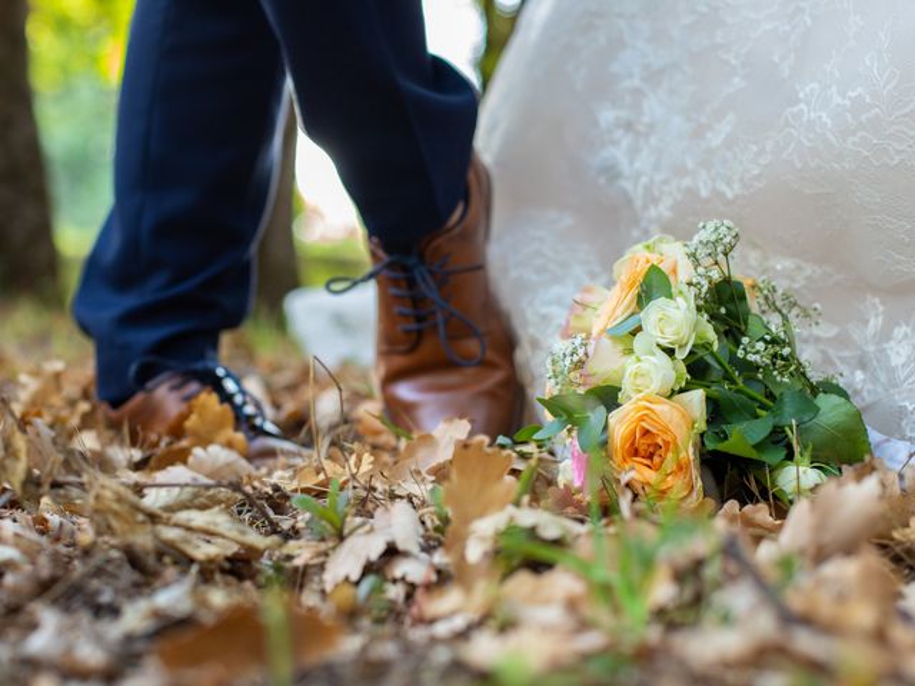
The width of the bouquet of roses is 238 millimetres.
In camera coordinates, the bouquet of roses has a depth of 1079 millimetres.
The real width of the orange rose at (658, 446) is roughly 72 millimetres.
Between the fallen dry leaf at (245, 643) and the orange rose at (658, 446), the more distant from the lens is the orange rose.
